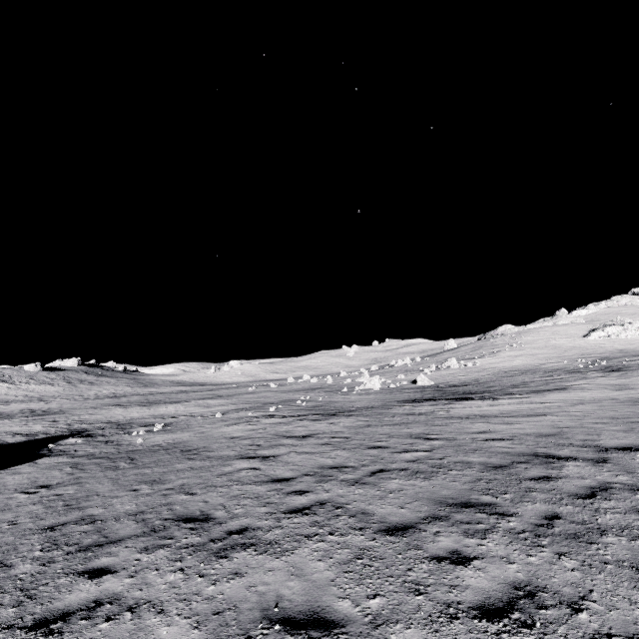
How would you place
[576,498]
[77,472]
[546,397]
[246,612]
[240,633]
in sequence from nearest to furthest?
[240,633] → [246,612] → [576,498] → [77,472] → [546,397]

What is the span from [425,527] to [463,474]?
2894 mm

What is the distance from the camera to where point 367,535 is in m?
5.64

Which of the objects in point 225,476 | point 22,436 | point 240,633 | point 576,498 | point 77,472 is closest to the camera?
point 240,633

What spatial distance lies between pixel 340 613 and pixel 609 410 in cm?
1608

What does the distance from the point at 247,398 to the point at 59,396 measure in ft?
127

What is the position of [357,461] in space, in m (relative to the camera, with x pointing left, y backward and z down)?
(-1.20, -9.94, 4.43)

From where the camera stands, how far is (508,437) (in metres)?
11.1

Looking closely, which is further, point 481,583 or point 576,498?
point 576,498

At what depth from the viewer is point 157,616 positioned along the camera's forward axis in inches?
166

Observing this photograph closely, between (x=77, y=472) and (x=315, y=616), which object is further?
(x=77, y=472)

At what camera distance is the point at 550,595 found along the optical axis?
12.9ft

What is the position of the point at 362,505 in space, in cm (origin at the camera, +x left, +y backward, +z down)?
(-93, -684, 399)

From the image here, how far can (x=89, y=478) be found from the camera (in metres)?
11.4

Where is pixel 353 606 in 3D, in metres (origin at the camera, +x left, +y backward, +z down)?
(-0.44, -4.05, 3.64)

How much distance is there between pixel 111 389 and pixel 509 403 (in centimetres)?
6732

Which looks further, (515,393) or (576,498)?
(515,393)

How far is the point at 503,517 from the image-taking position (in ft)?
19.1

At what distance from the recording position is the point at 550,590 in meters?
4.00

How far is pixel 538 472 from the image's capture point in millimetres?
7766

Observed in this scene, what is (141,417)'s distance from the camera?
27.3 meters

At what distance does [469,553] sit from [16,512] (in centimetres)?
1138

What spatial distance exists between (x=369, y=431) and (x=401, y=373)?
123 ft
